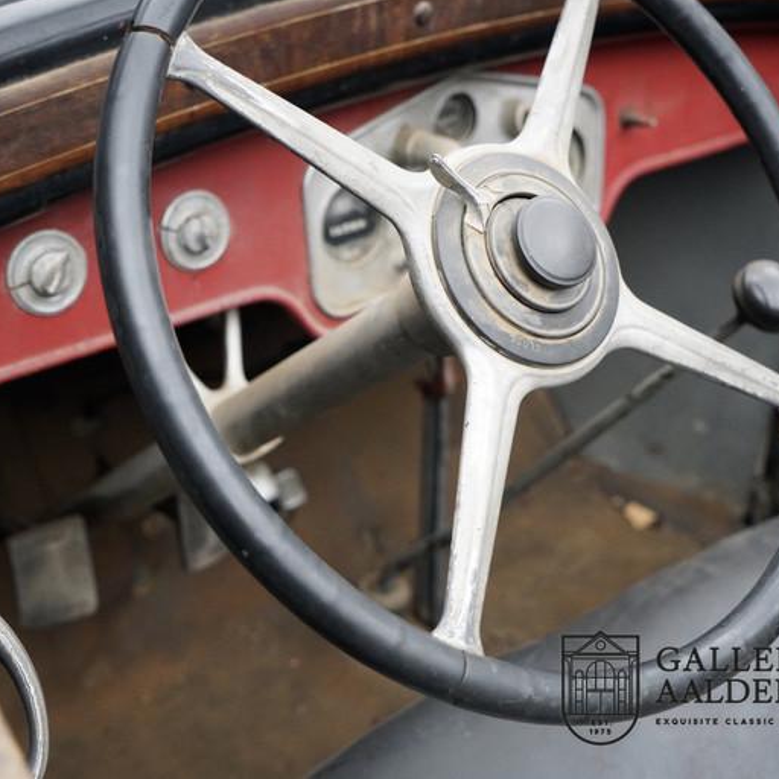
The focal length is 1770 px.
Query: How wide is the metal steering wheel spoke @ [480, 490] from the gripper's point of view? Roughly is fine.
Result: around 1 inch
Query: What's the as-the-crow-flies distance from the red dashboard panel @ [263, 253] to the metal steering wheel spoke @ [480, 490]? Roughly is fine.
Result: around 15 inches
Query: How far away from the viewer does the metal steering wheel spoke @ [480, 490] sit? Roughly is fine.
Result: around 35 inches
Query: How much length does the metal steering wheel spoke @ [480, 490] have? Roughly is fine.
Result: around 6 inches
Query: From this vantage point, how far off is the red dashboard panel @ [263, 253]? Roughly is fine.
Result: around 49 inches
